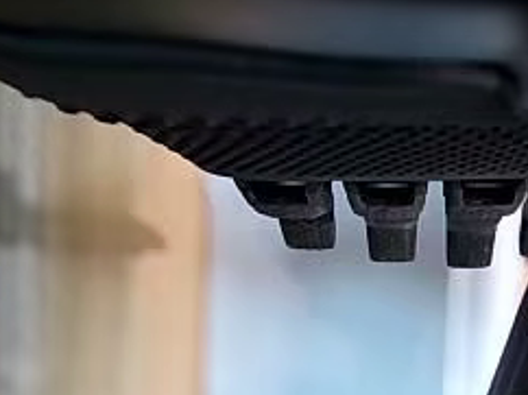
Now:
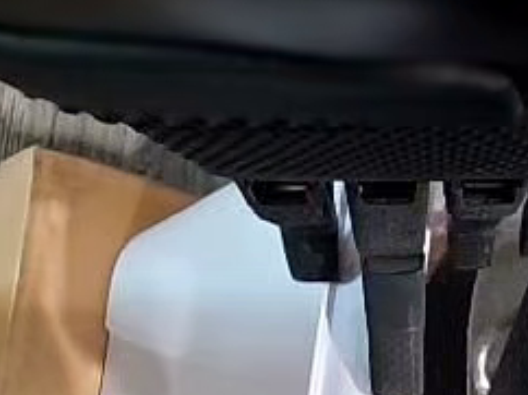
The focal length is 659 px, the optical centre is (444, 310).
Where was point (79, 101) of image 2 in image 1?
on the gripper
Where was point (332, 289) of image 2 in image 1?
hidden
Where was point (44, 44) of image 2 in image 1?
on the gripper
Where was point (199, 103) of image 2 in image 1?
on the gripper
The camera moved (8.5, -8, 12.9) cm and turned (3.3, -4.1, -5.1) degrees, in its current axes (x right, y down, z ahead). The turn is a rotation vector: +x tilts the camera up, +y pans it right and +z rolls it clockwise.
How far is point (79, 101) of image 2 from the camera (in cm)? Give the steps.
In image 1: it moves with the camera, so can't triangulate
Estimated depth ≈ 6.5 cm
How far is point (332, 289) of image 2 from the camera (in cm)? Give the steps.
In image 1: hidden, so can't triangulate
Estimated depth ≈ 20.7 cm
